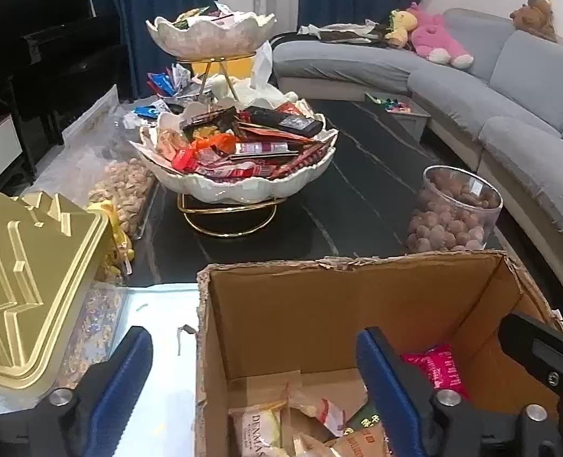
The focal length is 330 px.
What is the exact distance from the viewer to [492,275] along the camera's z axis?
236mm

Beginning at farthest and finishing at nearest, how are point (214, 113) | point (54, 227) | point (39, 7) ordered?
point (39, 7) > point (214, 113) > point (54, 227)

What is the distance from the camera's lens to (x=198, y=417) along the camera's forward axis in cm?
12.2

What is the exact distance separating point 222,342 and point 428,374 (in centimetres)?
18.1

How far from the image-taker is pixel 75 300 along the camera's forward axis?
0.23 meters

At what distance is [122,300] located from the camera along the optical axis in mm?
342

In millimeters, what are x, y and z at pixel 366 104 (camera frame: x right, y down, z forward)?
(266, -385, 960)

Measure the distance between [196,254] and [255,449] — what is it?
273 mm

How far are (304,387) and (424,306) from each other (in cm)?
12.9

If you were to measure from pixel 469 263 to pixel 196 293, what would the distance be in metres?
0.29

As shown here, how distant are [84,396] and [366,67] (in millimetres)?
1903

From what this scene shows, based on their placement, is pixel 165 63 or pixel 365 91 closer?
pixel 365 91

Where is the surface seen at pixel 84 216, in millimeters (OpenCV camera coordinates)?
(-192, -13, 285)

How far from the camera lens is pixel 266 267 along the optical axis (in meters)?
0.20

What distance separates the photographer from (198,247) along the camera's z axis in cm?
43.7

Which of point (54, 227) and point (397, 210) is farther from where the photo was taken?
point (397, 210)

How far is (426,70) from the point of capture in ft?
5.19

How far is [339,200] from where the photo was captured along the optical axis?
0.54m

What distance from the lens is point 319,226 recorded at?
483mm

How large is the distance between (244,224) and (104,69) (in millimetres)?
1878

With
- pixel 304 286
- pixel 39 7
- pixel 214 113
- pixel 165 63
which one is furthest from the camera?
pixel 165 63

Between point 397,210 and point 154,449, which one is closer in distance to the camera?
point 154,449

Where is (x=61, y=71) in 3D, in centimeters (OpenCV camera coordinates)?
(-114.8, -86.6, 135.0)
